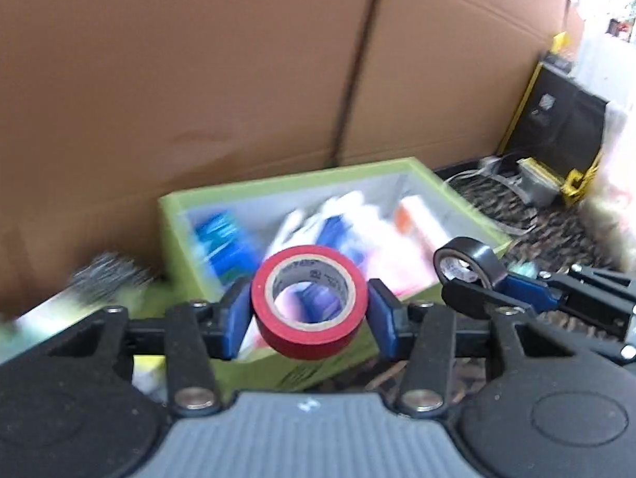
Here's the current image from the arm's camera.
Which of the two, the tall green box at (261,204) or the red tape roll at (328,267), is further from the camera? the tall green box
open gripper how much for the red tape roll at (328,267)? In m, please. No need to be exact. 0.04 metres
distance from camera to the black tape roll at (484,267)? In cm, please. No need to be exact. 22 centimetres
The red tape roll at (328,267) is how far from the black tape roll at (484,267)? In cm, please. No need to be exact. 13 centimetres
